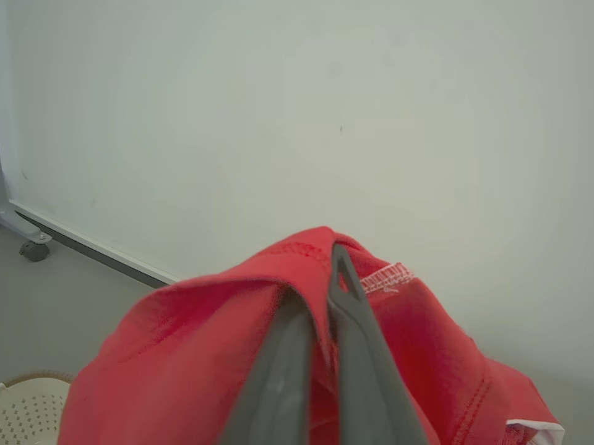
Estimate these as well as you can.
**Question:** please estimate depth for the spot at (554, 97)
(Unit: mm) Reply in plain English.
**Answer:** Seen from the camera, the spot at (554, 97) lies at a depth of 437 millimeters.

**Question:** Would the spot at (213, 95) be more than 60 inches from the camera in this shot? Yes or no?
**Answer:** No.

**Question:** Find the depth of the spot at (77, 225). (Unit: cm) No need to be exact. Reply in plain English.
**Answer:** In camera coordinates, the spot at (77, 225) has a depth of 95 centimeters.

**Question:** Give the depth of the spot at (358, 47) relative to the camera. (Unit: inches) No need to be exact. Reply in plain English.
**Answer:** Looking through the camera, the spot at (358, 47) is about 21 inches away.

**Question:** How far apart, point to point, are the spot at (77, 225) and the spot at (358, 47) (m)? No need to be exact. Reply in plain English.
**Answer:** The direct distance between the spot at (77, 225) and the spot at (358, 47) works out to 0.91 meters.

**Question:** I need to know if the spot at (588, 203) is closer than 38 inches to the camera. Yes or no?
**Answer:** Yes.

